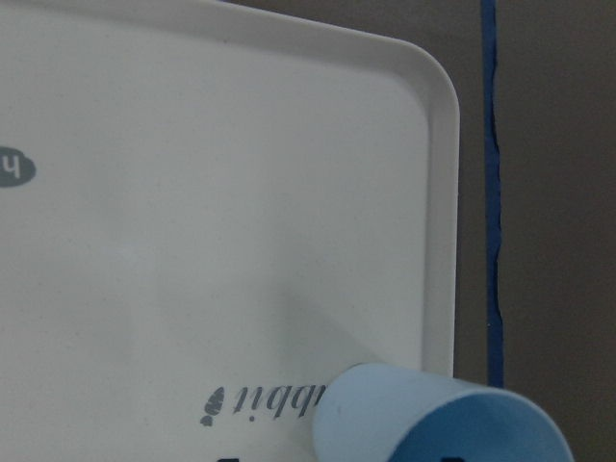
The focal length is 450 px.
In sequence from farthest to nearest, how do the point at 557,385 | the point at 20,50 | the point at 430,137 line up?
the point at 557,385, the point at 430,137, the point at 20,50

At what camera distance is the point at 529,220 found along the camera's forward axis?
0.853 ft

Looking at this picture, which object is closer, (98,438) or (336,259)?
(98,438)

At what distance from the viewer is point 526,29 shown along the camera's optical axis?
0.873 feet

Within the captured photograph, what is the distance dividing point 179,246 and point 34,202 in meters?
0.060

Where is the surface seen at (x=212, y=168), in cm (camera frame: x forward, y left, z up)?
(20.3, 4.4, 2.9)

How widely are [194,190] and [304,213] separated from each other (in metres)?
0.052

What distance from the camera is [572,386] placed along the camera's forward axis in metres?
0.262

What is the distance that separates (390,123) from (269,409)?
153mm

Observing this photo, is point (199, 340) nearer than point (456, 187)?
Yes

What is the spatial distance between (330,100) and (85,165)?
4.59 inches

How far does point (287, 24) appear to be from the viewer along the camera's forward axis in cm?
21.2

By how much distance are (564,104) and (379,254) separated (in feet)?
0.512

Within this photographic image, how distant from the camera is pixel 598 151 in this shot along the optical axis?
0.278 meters

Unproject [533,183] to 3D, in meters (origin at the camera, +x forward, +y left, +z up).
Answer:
(0.262, -0.132, 0.029)

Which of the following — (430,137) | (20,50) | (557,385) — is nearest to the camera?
(20,50)

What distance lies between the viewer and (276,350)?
20.8 centimetres

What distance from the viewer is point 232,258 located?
204 millimetres

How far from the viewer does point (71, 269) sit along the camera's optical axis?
18.4 centimetres

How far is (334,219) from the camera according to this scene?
22.0cm

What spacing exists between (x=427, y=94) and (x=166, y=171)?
5.56 inches

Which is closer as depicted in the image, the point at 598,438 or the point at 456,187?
the point at 456,187

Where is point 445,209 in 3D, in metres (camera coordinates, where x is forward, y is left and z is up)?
(0.239, -0.073, 0.013)
